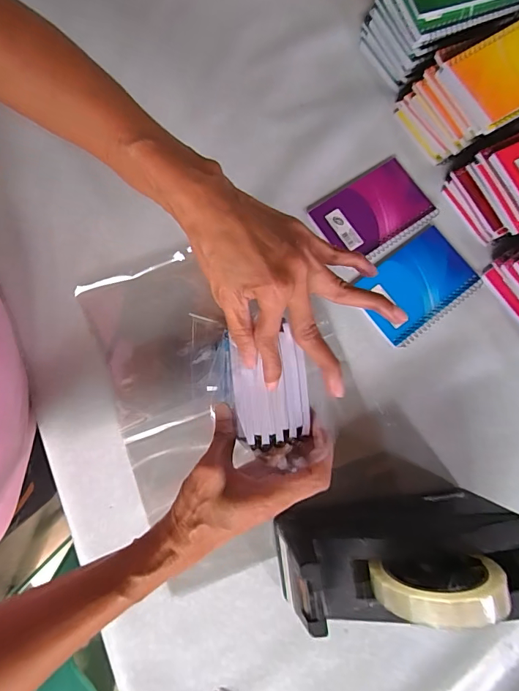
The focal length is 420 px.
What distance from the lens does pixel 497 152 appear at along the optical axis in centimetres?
43.3

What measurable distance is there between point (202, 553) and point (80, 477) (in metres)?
0.184

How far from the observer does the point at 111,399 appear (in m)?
0.448

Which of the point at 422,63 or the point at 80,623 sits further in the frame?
the point at 422,63

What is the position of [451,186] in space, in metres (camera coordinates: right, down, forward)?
(0.226, -0.196, 0.507)

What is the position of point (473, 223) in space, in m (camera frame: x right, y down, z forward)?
(0.248, -0.150, 0.508)

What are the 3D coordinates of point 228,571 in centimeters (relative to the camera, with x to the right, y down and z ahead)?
(-3.6, 21.9, 45.2)

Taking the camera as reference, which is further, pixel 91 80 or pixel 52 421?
pixel 52 421

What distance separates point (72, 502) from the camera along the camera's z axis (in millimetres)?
433

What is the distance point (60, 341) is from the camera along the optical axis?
17.28 inches

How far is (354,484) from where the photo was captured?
487mm

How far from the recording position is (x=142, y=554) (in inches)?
12.37

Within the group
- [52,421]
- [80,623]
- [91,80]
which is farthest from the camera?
[52,421]

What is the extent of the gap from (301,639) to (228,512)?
0.228 metres

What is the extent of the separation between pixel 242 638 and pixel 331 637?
88mm

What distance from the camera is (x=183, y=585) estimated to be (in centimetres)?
44.8

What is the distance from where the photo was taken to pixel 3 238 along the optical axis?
1.419 ft

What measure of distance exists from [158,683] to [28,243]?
0.461 meters

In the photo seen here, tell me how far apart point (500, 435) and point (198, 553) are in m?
0.354

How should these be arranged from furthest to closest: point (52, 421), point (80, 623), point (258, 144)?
point (258, 144), point (52, 421), point (80, 623)

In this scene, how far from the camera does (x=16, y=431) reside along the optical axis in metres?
0.368

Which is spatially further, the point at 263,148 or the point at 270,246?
the point at 263,148

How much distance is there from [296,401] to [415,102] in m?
0.395
